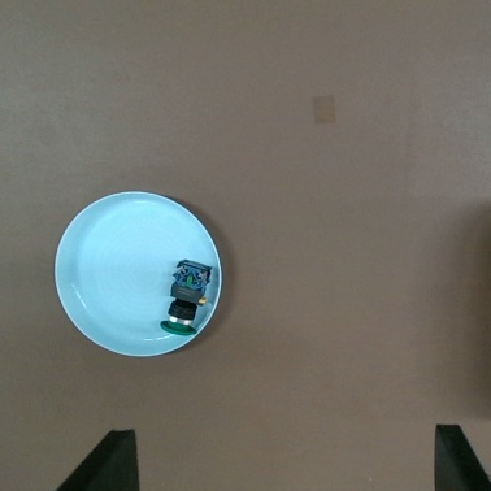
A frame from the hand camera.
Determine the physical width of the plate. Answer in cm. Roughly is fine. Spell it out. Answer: Nineteen centimetres.
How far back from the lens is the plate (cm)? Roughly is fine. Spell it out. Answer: Fifty-seven centimetres.
